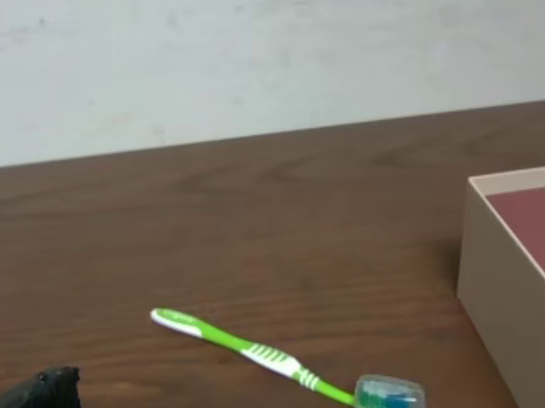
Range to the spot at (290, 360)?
roughly 0.313 meters
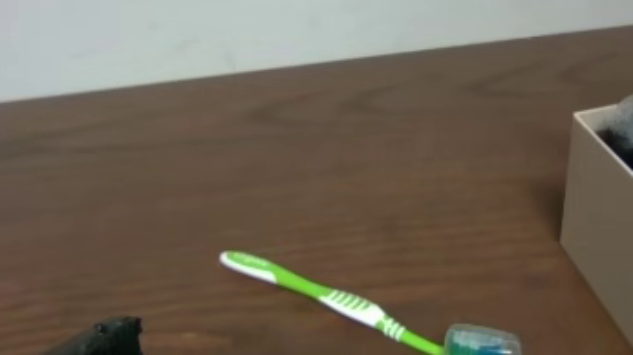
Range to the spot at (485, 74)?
roughly 0.552 meters
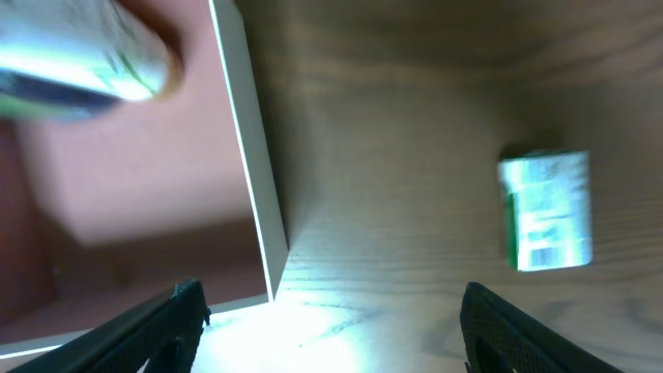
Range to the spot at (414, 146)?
roughly 0.266 meters
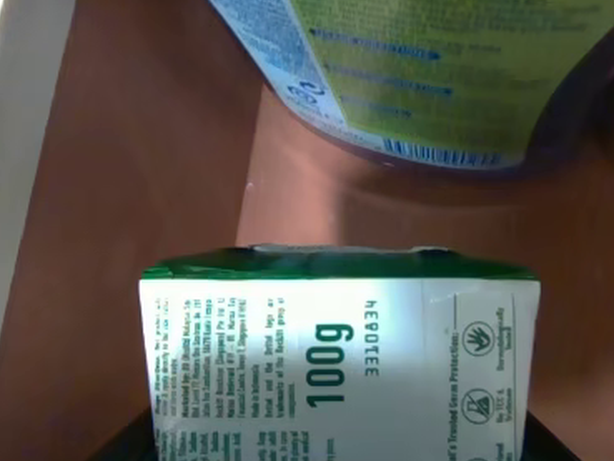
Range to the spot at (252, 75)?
roughly 0.151 meters
